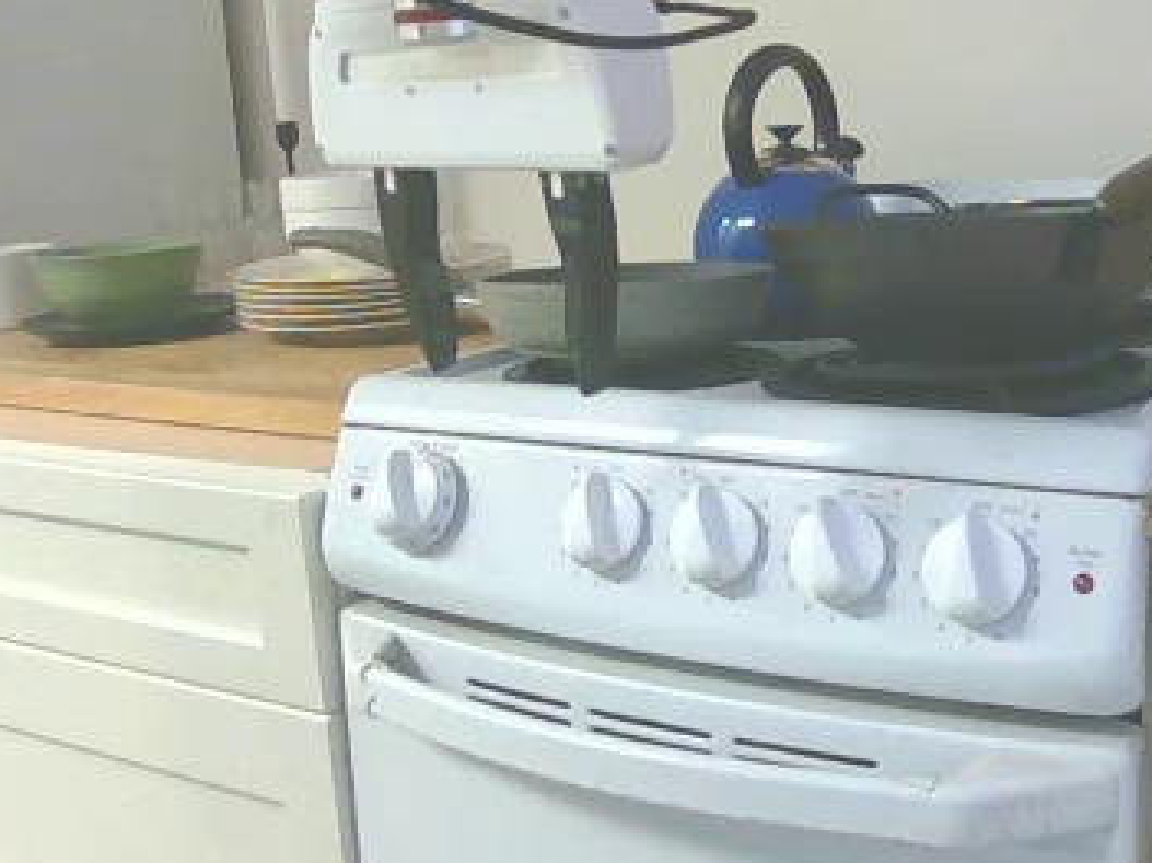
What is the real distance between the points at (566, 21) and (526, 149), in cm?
6.3
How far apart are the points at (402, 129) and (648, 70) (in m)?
0.133
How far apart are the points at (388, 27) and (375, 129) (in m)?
0.049
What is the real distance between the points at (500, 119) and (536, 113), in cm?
2.2
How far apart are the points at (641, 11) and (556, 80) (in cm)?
4.4
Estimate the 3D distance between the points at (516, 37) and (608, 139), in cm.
6.4
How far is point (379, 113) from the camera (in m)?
0.596
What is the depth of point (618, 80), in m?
0.511
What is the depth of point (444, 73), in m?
0.565
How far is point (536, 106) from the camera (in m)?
0.536
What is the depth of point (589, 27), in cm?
50.4
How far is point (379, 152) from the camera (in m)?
0.602
